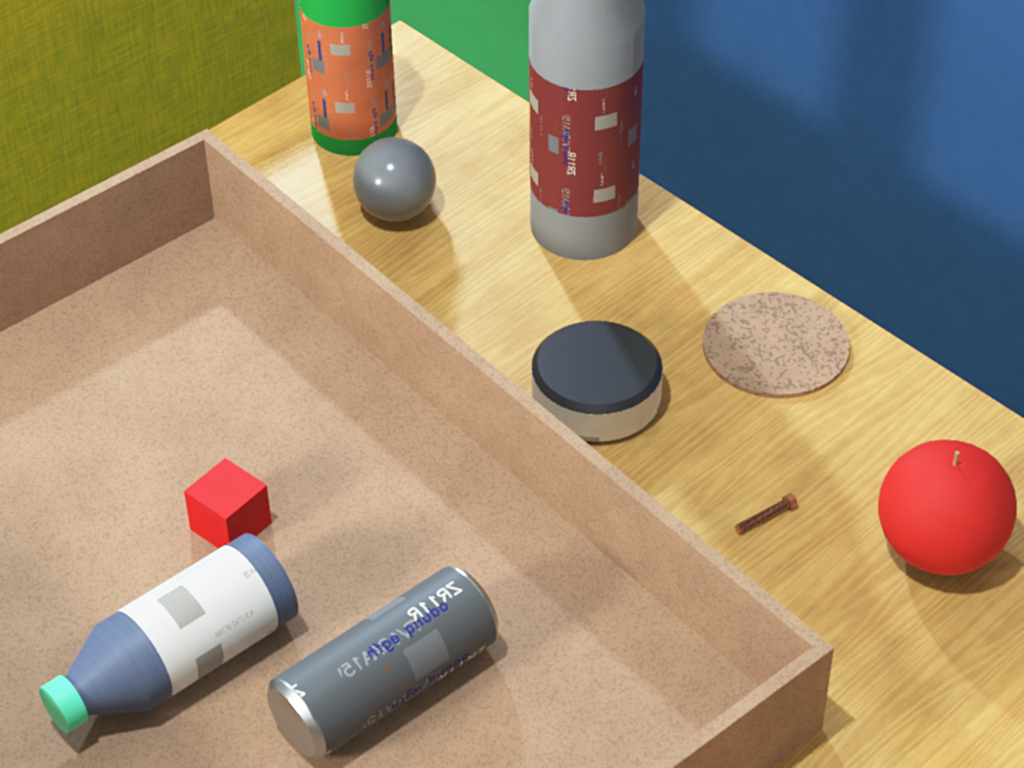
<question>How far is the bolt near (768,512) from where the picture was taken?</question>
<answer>Estimated at 1.43 m.</answer>
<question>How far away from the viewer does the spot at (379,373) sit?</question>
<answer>I'd say 1.53 m.</answer>
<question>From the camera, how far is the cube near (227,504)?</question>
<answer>Looks like 1.40 m.</answer>
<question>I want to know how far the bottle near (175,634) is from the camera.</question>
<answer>Looks like 1.31 m.</answer>
